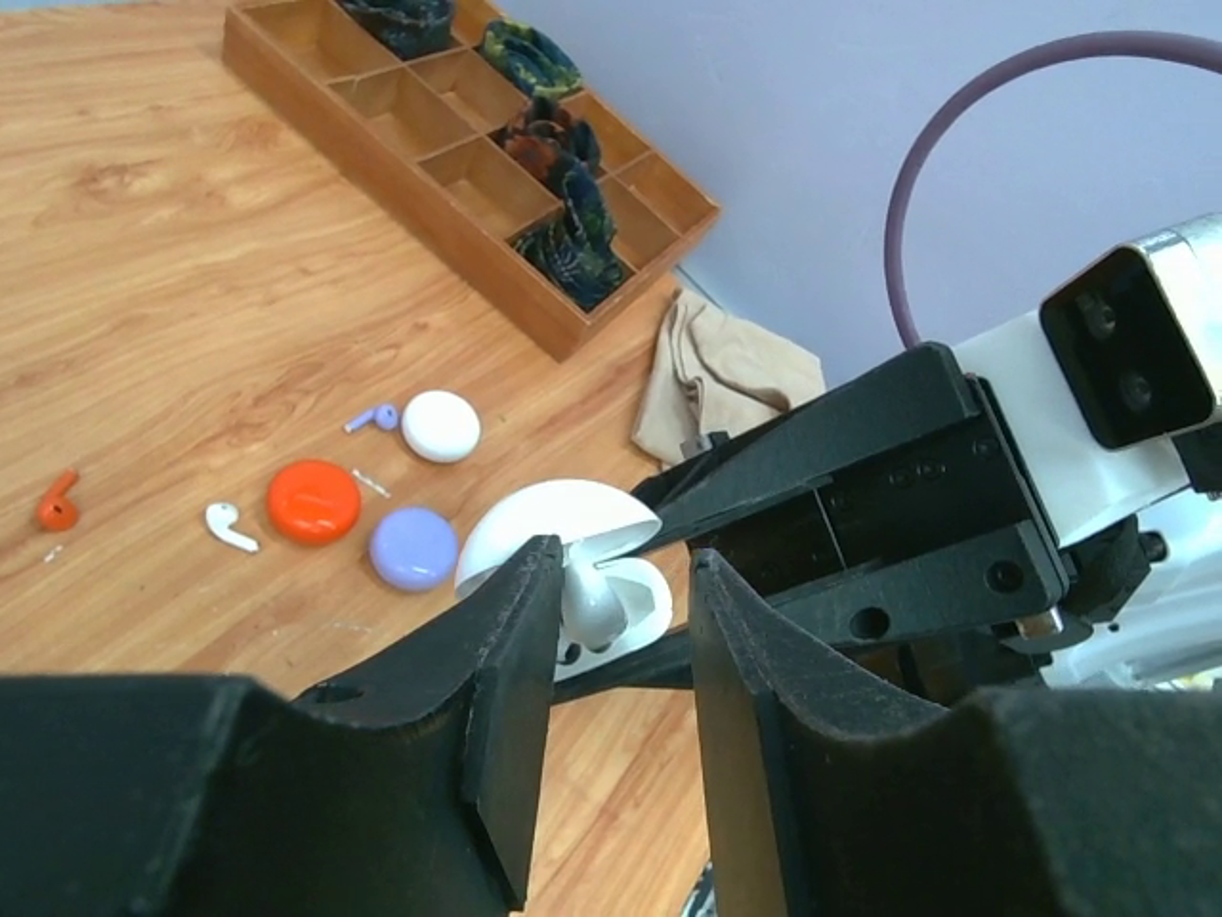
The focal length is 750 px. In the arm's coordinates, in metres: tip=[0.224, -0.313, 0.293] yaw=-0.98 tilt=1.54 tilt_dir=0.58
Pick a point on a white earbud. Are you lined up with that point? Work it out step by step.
White earbud: at (592, 610)
Going straight down, the gripper lands at: (590, 587)
Gap right in the picture ≈ 0.002 m
Gap up in the picture ≈ -0.004 m
Picture right, in the arm's axes = (cos(yaw), sin(yaw)) = (cos(-0.98), sin(-0.98)) = (0.557, -0.830)
Picture up, in the arm's axes = (-sin(yaw), cos(yaw)) = (0.830, 0.557)
Move = gap right * picture right + gap up * picture up = 0.002 * (0.557, -0.830) + (-0.004) * (0.830, 0.557) = (-0.002, -0.004) m
Goal = tip + move = (0.224, -0.313) + (-0.002, -0.004) = (0.222, -0.317) m
Distance to move = sqrt((-0.002)^2 + (-0.004)^2) = 0.004 m
Lined up (within 0.02 m)? 0.004 < 0.02, so yes
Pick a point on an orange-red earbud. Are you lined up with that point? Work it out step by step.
Orange-red earbud: at (58, 514)
Going straight down, the gripper lands at: (590, 587)
Gap right in the picture ≈ -0.169 m
Gap up in the picture ≈ 0.113 m
Picture right, in the arm's axes = (cos(yaw), sin(yaw)) = (cos(-0.98), sin(-0.98)) = (0.557, -0.830)
Picture up, in the arm's axes = (-sin(yaw), cos(yaw)) = (0.830, 0.557)
Move = gap right * picture right + gap up * picture up = -0.169 * (0.557, -0.830) + 0.113 * (0.830, 0.557) = (0.000, 0.203) m
Goal = tip + move = (0.224, -0.313) + (0.000, 0.203) = (0.224, -0.110) m
Distance to move = sqrt(0.000^2 + 0.203^2) = 0.203 m
Lined up (within 0.02 m)? 0.203 >= 0.02, so no
